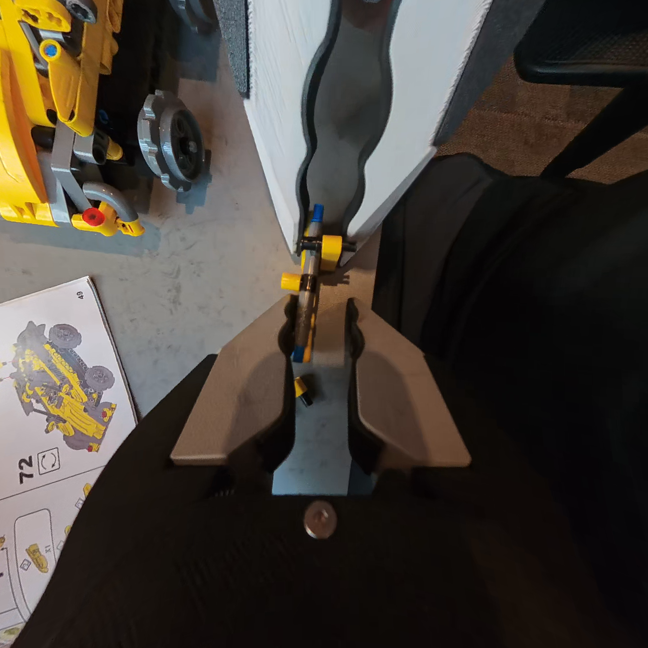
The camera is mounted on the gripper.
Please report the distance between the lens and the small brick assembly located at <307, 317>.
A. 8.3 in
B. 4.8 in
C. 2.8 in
B.
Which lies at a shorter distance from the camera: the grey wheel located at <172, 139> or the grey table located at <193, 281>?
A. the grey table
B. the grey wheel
B.
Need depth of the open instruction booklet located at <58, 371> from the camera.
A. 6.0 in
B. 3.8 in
A.
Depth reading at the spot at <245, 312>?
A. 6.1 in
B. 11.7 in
A.
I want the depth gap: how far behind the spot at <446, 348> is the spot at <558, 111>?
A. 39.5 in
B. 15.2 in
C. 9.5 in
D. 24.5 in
D.
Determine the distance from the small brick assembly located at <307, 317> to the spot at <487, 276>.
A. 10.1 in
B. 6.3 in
B.
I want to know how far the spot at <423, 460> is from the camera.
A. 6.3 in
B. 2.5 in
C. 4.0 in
B.
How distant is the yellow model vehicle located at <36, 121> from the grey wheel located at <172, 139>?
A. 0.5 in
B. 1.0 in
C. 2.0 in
C.
